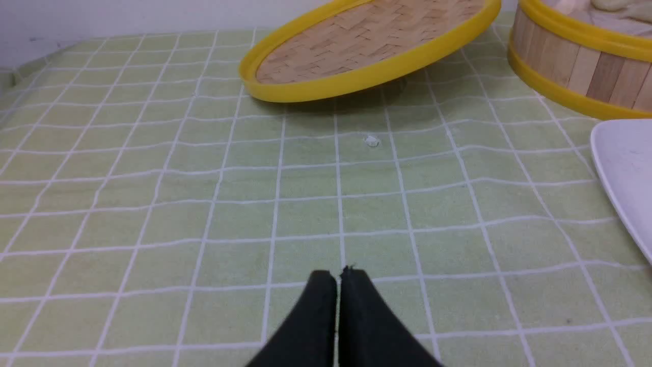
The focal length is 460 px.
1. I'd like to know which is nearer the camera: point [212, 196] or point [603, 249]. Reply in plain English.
Of point [212, 196] and point [603, 249], the camera is closer to point [603, 249].
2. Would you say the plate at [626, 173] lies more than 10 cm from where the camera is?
yes
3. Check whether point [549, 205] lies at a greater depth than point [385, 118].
no
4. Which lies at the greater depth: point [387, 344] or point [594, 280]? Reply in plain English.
In this photo, of point [387, 344] and point [594, 280], the more distant one is point [594, 280].
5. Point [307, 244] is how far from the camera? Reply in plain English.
Point [307, 244] is at a depth of 31 cm.
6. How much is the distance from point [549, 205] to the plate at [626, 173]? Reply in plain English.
A straight line from point [549, 205] to the plate at [626, 173] would be 6 cm long.
